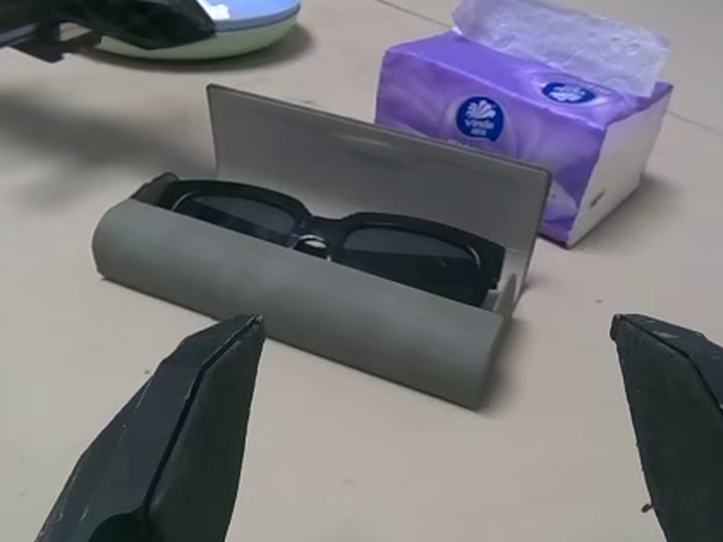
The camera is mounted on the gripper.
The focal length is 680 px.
what is distance of pixel (689, 153) to the camera
Options: 10.4 in | 16.9 in | 27.4 in | 6.4 in
Answer:
16.9 in
what is distance of pixel (399, 306) to the camera
Options: 8.8 in | 18.3 in | 4.2 in | 38.2 in
Answer:
8.8 in
what is distance of pixel (117, 156) to the camera
Options: 13.7 in | 24.6 in | 44.1 in
Answer:
13.7 in
